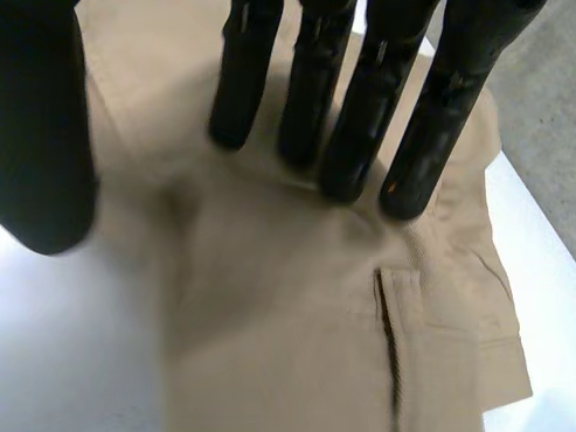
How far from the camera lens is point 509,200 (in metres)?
0.556

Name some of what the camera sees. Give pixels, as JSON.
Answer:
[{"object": "slit pocket", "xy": [394, 355]}]

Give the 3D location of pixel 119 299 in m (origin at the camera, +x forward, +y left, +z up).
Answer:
(0.191, 0.072, -0.036)

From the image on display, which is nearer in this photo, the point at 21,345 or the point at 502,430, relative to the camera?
the point at 21,345

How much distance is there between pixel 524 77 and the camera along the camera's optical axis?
0.615 meters

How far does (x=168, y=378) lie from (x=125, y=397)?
0.060 feet

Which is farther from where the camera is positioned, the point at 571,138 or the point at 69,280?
the point at 571,138

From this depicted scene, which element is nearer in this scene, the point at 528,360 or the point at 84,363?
the point at 84,363

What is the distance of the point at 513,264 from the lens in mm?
463

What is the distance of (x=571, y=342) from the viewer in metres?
0.452

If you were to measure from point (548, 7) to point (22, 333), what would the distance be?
26.24 inches

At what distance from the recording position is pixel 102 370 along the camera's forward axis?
174 millimetres

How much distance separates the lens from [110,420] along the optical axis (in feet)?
0.547

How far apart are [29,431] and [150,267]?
0.258 ft

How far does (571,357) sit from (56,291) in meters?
0.447

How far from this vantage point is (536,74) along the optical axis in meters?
0.604

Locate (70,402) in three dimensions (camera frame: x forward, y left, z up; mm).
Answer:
(161, 80, -69)

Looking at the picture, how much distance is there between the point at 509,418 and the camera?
0.322 metres
